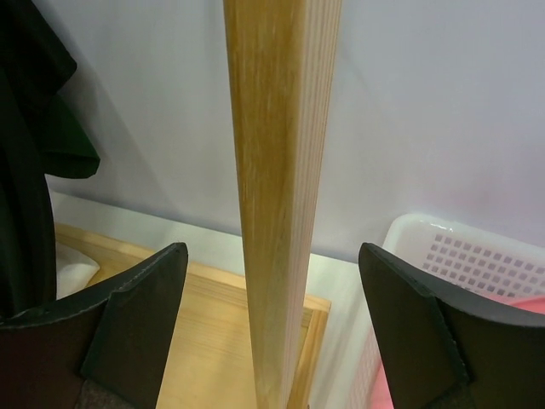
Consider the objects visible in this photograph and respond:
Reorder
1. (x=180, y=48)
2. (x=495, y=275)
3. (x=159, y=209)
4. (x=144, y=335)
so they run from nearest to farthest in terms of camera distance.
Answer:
(x=144, y=335), (x=180, y=48), (x=495, y=275), (x=159, y=209)

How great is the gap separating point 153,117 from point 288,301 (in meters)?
0.349

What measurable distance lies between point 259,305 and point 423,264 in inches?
13.05

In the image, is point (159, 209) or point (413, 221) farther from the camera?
point (159, 209)

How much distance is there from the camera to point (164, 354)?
12.1 centimetres

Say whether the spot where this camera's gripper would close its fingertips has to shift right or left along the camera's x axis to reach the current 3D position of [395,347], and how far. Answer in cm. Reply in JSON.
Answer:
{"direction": "right", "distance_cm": 4.0}

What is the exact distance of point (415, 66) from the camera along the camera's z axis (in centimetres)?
28.7

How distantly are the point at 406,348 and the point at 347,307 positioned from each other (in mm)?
332

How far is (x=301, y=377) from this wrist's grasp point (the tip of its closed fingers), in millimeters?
203

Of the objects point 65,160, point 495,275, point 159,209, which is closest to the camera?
point 495,275

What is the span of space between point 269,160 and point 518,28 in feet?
0.922

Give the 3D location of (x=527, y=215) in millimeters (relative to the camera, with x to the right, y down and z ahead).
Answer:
(266, 7, 348)

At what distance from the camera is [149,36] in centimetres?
33.7

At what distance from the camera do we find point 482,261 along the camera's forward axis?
0.372 m

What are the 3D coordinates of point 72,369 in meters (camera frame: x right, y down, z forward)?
(-0.041, 0.033, 0.067)

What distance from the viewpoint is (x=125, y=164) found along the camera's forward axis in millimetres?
476

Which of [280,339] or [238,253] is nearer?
[280,339]

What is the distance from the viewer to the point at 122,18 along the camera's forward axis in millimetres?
333

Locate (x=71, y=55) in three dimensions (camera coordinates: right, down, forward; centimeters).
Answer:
(-23.4, -17.4, 37.6)

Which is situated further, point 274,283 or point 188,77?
point 188,77

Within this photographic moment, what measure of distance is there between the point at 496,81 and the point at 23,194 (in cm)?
44.7

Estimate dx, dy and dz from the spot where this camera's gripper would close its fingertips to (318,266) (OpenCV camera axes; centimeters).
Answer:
(6.1, 6.1, 31.1)

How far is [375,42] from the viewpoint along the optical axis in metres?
0.283

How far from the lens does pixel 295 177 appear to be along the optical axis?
0.281 feet

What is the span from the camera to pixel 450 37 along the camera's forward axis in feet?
0.871

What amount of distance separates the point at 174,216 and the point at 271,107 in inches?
18.89

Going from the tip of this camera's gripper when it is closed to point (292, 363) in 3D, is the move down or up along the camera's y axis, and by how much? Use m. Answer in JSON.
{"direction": "down", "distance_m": 0.080}
